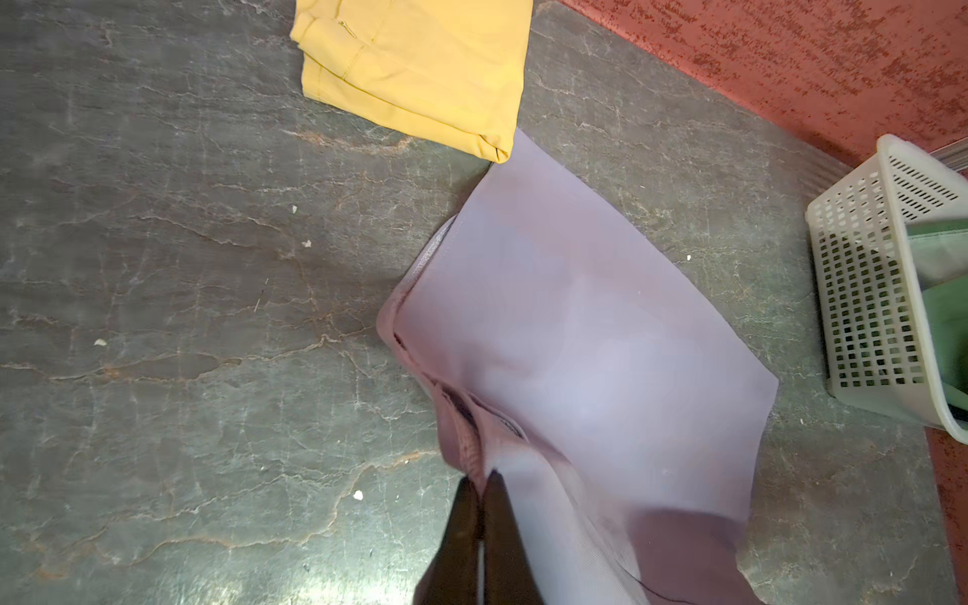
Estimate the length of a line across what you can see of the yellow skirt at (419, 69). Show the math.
True span ~ 20.5 cm
Opposite edges: (304, 56), (522, 82)
Span in pixels = sqrt((522 - 304)**2 + (82 - 56)**2) = 220 px
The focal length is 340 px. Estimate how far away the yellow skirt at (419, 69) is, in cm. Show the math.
Depth = focal length * true span / span in pixels = 340 * 20.5 / 220 = 31.7 cm
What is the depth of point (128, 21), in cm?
26.5
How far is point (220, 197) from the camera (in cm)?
25.9
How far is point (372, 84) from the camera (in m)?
0.29
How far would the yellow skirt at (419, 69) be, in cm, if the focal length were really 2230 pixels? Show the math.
Depth = focal length * true span / span in pixels = 2230 * 20.5 / 220 = 207.8 cm
